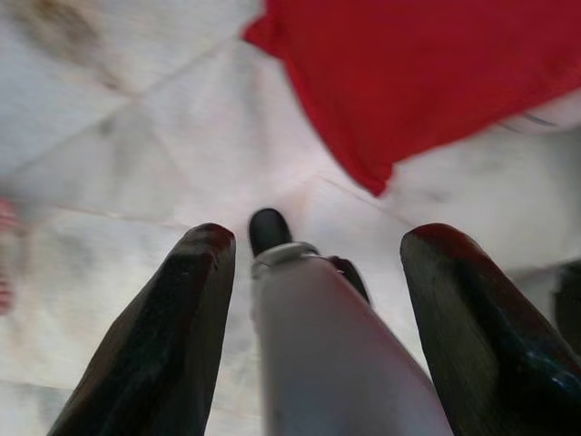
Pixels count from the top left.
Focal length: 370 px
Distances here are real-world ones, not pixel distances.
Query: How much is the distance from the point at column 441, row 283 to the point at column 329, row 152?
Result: Around 55.5 cm.
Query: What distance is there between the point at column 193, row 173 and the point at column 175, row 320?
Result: Around 58.6 cm.
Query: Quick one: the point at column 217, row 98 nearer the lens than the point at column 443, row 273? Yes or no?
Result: No.
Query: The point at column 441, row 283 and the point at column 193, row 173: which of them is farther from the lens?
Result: The point at column 193, row 173.
